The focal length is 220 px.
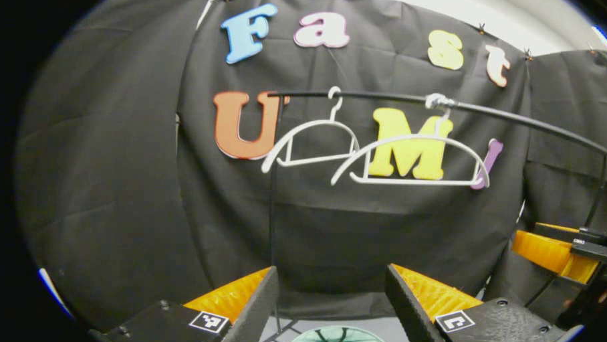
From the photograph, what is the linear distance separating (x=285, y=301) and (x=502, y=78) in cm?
167.7

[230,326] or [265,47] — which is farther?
[265,47]

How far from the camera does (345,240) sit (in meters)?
0.813

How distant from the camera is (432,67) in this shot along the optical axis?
0.618 meters

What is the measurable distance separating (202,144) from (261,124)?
0.256 metres

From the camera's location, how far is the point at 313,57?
0.664 m

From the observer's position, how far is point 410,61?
2.058ft

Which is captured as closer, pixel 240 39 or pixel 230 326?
pixel 230 326

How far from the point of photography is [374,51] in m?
0.636

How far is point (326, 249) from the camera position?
2.745 ft

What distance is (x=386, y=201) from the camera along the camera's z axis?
751mm

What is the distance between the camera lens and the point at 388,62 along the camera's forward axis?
0.643 metres

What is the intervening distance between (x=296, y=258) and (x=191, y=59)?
1061mm

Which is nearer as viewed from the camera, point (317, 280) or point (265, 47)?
point (265, 47)

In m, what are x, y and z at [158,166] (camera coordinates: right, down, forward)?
(-0.538, -0.022, 0.652)

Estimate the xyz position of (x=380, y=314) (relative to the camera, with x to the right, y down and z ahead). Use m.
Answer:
(0.375, 0.865, 0.835)

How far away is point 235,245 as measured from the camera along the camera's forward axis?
92.8 centimetres

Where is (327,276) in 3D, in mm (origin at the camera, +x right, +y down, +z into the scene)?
(96, 562, 886)

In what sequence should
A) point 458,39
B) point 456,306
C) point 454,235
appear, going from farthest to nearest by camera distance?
point 454,235
point 458,39
point 456,306

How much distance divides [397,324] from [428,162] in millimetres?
1025

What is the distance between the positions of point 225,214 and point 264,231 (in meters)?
0.189

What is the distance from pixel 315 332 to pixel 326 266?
0.434 meters

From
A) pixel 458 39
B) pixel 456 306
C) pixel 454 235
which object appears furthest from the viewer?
pixel 454 235
